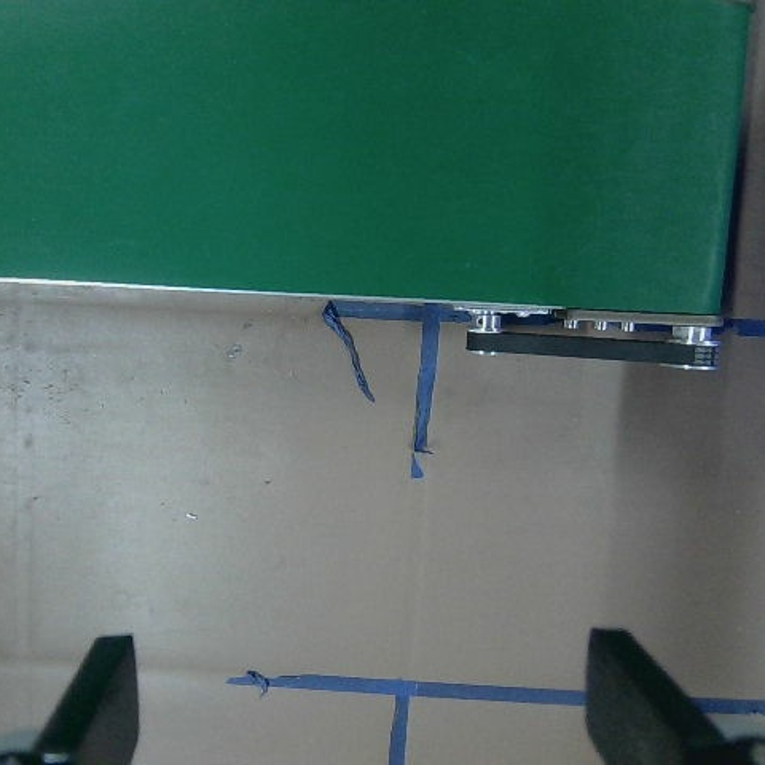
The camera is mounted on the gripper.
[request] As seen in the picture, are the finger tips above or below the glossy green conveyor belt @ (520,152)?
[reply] The finger tips appear below the glossy green conveyor belt @ (520,152) in the picture.
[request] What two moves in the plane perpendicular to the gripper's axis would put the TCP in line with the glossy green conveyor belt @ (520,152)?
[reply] It's 9.5 cm to the right and 14.8 cm up in the gripper's frame.
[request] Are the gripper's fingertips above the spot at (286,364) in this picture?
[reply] No.
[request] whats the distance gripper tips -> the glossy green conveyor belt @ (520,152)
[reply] The gap is 28.5 cm.
